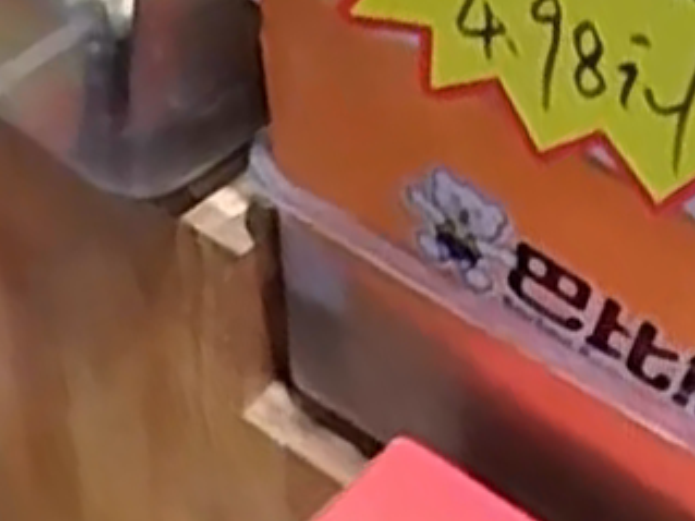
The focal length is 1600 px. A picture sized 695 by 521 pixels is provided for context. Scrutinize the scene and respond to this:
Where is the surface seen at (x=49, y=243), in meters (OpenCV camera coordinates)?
(-0.132, -0.008, 0.700)

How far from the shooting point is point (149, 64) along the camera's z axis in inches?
21.85

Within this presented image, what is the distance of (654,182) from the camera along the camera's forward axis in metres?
0.43

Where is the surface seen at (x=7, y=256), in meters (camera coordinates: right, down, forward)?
(-0.161, -0.002, 0.748)

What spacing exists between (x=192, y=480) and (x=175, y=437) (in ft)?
0.09

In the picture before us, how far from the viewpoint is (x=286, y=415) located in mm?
698

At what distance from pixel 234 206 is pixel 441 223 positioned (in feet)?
0.42

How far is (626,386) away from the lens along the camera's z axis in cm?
52.8

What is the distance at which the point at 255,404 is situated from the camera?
692 millimetres

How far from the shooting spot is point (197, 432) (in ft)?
2.38

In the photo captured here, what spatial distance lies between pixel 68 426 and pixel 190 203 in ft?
0.73

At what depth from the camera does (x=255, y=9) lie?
54.8 cm

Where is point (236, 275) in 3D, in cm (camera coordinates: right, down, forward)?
(-4.4, 0.6, 63.3)

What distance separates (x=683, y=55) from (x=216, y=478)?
40.1cm

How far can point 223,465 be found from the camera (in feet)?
2.39

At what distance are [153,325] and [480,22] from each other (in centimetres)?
30.2

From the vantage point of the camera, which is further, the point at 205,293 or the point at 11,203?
the point at 11,203

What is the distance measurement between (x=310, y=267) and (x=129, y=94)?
105mm

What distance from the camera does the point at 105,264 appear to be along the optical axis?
680 millimetres
